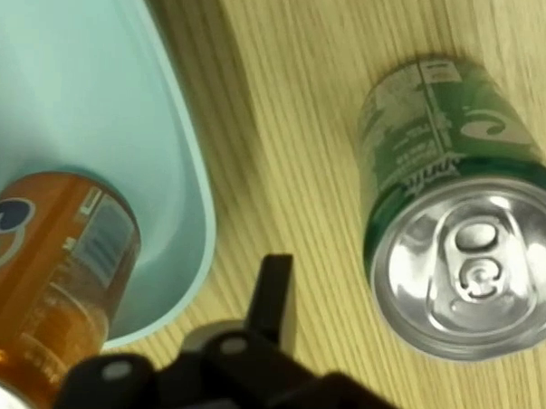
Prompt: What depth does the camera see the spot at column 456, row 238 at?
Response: 6.0 inches.

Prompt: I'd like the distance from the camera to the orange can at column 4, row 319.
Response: 7.6 inches.

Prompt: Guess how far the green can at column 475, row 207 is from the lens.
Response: 5.9 inches.

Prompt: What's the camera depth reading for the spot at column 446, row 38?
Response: 9.1 inches.

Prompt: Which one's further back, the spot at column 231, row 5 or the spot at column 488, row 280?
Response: The spot at column 231, row 5.

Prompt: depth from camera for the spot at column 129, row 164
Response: 10.3 inches.

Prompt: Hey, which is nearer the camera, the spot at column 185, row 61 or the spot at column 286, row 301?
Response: The spot at column 286, row 301.

